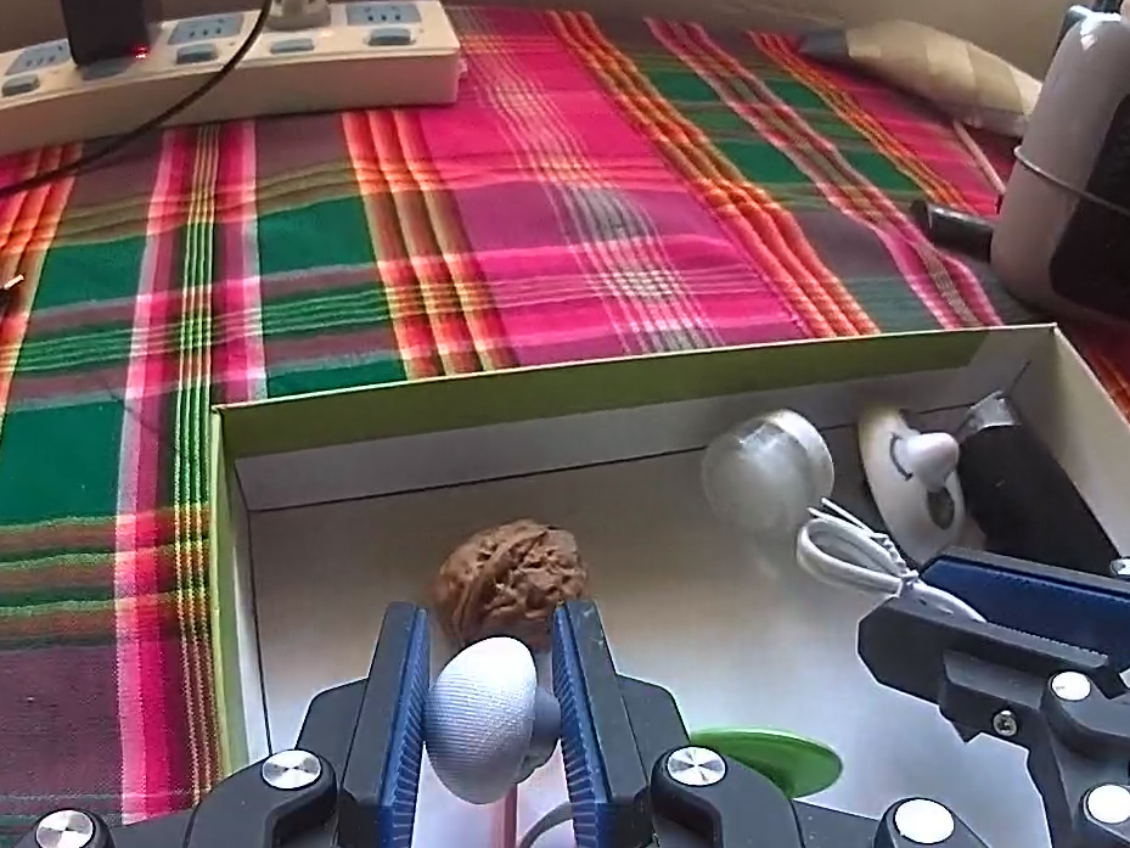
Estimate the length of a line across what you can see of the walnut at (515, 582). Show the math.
Real size ≈ 2.8 cm
Edges: (436, 579), (587, 586)
Apparent size = √((587 − 436)² + (586 − 579)²) = 151 px
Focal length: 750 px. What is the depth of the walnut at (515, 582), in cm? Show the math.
Distance = focal length × real size ÷ apparent size = 750 × 2.8 ÷ 151 = 13.9 cm
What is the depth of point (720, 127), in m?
0.32
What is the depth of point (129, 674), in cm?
13.6
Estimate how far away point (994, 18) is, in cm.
44.4
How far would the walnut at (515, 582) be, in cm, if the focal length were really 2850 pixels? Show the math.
Distance = focal length × real size ÷ apparent size = 2850 × 2.8 ÷ 151 = 52.8 cm
